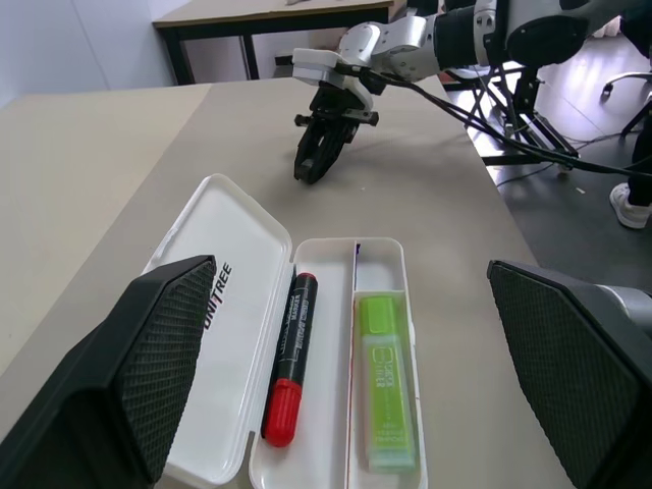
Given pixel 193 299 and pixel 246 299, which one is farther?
pixel 246 299

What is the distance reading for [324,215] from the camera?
1.265 ft

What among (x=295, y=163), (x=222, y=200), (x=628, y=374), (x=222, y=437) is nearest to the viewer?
(x=628, y=374)

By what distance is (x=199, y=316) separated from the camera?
9.1 centimetres

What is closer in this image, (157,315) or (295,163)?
(157,315)

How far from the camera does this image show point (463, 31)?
0.365m

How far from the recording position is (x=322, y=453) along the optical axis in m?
0.213

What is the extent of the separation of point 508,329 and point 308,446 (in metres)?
0.162

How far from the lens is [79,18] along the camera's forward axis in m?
0.912

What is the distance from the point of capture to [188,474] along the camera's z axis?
0.620 feet

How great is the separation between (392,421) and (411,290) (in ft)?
0.343

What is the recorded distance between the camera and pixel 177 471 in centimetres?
18.6

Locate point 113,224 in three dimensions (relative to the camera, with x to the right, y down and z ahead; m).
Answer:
(-0.218, -0.022, 0.415)

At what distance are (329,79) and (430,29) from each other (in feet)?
0.349

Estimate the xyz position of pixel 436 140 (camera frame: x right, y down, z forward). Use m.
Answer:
(0.136, -0.128, 0.489)

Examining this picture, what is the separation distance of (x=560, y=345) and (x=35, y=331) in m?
0.362

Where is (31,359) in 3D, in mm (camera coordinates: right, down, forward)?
(-214, 83, 291)

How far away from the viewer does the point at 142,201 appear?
44.5cm

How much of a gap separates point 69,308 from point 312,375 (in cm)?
21.6

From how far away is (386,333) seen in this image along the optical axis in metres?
0.269

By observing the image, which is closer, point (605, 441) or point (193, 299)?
point (605, 441)

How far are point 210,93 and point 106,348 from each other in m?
0.727

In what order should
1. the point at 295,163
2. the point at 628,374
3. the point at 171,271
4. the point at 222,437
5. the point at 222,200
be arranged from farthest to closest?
1. the point at 295,163
2. the point at 222,200
3. the point at 222,437
4. the point at 171,271
5. the point at 628,374
